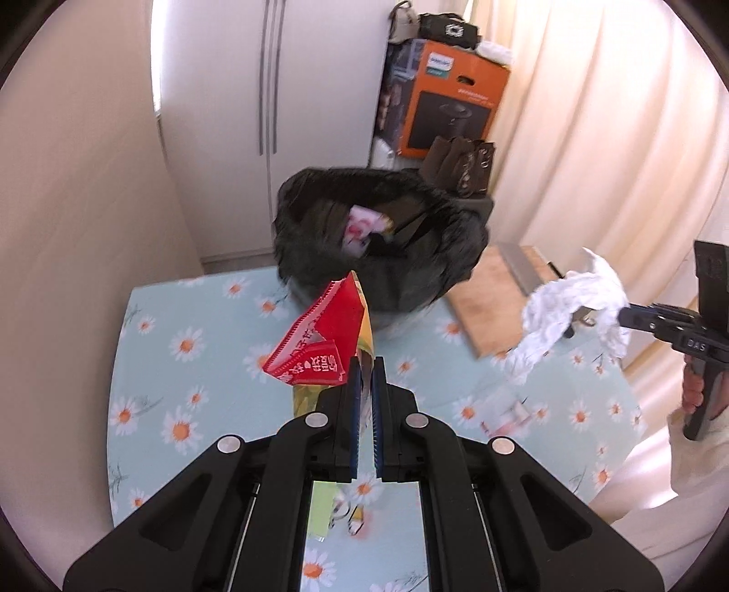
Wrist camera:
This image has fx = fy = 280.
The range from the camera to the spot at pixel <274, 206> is one hundred thirty-six centimetres.
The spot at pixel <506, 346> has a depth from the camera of forty-four centimetres.
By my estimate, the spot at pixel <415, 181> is forty-one centimetres from the camera.
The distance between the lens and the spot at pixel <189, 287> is forty-four centimetres.
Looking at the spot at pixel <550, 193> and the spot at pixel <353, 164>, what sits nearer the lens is the spot at pixel <550, 193>.
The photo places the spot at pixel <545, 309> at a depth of twenty-two centimetres.
